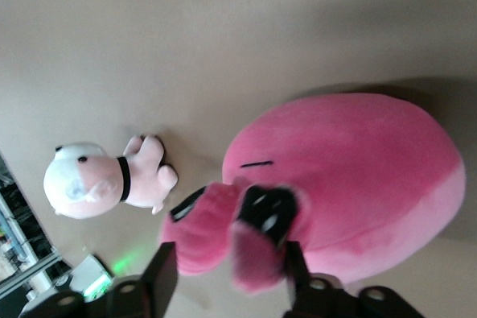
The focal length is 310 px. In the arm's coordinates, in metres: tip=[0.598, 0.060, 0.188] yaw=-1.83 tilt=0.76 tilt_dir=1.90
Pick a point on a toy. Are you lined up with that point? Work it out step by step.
Toy: pixel (86, 181)
Spot straight below the gripper: (230, 255)
Offset right in the image ≈ -0.313 m
Offset up in the image ≈ -0.121 m, ignoring height (the point only appears above the landing spot because of the viewpoint)
Image right, in the arm's axes = (cos(yaw), sin(yaw)) = (cos(-1.83), sin(-1.83)) = (-0.256, -0.967)
Image up, in the arm's axes = (-sin(yaw), cos(yaw)) = (0.967, -0.256)
Move = offset right * image right + offset up * image up = -0.313 * (-0.256, -0.967) + (-0.121) * (0.967, -0.256) = (-0.037, 0.334) m
New position = tip + move = (0.598, 0.060) + (-0.037, 0.334) = (0.561, 0.394) m
Length of the move = sqrt((-0.037)^2 + 0.334^2) = 0.336 m
Lined up (within 0.02 m)? 0.336 >= 0.02, so no
